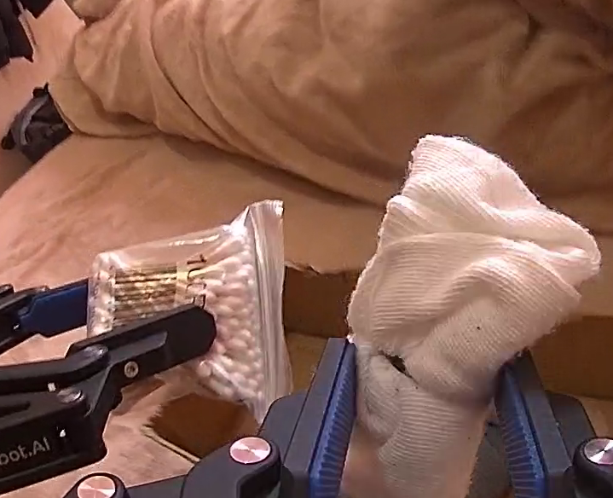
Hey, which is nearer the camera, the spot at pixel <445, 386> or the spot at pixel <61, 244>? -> the spot at pixel <445, 386>
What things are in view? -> There is a bag of cotton swabs, a ribbed fabric item, a cardboard box, tan bedding and robot grippers.
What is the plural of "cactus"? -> The plural of "cactus" is "cacti" or "cactuses".
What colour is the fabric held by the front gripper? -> The fabric held by the front gripper is white.
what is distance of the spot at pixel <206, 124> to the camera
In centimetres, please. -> roughly 54.4 centimetres
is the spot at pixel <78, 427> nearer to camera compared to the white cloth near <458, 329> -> nope
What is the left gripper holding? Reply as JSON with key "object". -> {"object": "clear plastic bag of cotton swabs"}
